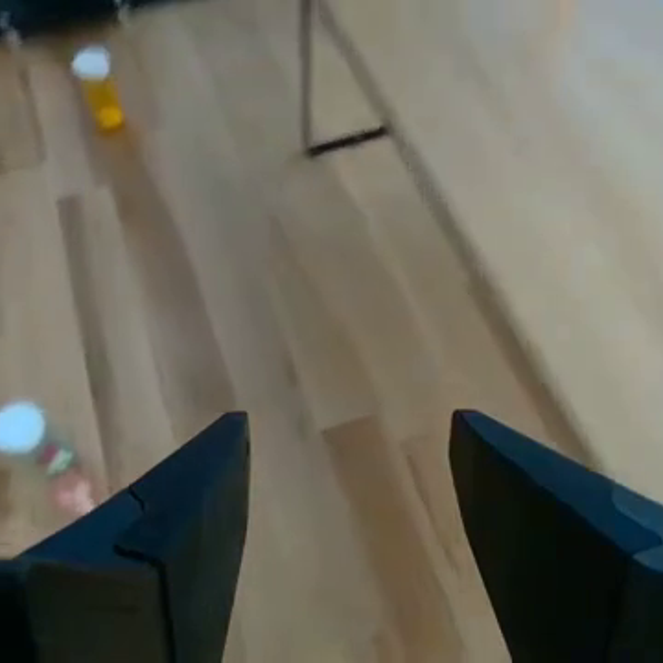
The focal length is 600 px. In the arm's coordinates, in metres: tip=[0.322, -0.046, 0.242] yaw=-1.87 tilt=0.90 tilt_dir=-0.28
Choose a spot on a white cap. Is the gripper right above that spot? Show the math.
White cap: at (19, 422)
Going straight down, the gripper lands at: (331, 604)
Gap right in the image ≈ -0.166 m
Gap up in the image ≈ 0.080 m
Image right, in the arm's axes = (cos(yaw), sin(yaw)) = (cos(-1.87), sin(-1.87)) = (-0.295, -0.956)
Image up, in the arm's axes = (-sin(yaw), cos(yaw)) = (0.956, -0.295)
Move = gap right × image right + gap up × image up = -0.166 × (-0.295, -0.956) + 0.080 × (0.956, -0.295) = (0.125, 0.135) m
Goal = tip + move = (0.322, -0.046) + (0.125, 0.135) = (0.447, 0.089) m
Distance to move = √(0.125² + 0.135²) = 0.184 m
Lined up (within 0.02 m)? 0.184 ≥ 0.02, so no
